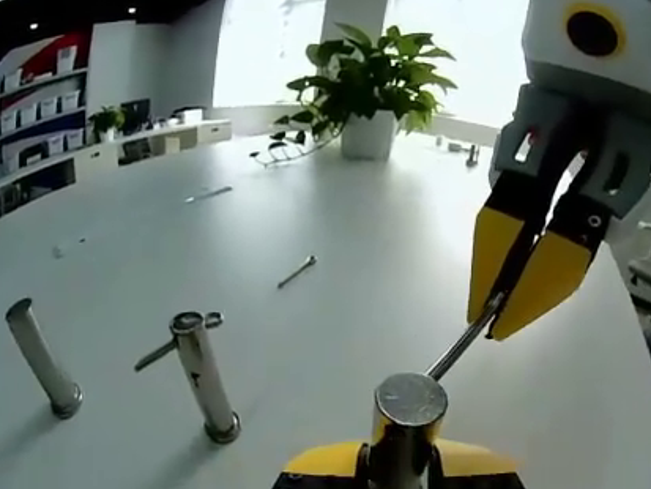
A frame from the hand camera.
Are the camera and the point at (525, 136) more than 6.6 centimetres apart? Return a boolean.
True
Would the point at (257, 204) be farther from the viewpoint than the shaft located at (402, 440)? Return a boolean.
True
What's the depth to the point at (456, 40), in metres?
It's 2.036 metres away.
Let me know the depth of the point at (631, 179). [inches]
It's 3.7 inches away.
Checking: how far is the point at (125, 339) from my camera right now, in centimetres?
It's 19.1 centimetres away.
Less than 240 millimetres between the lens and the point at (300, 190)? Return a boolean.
False
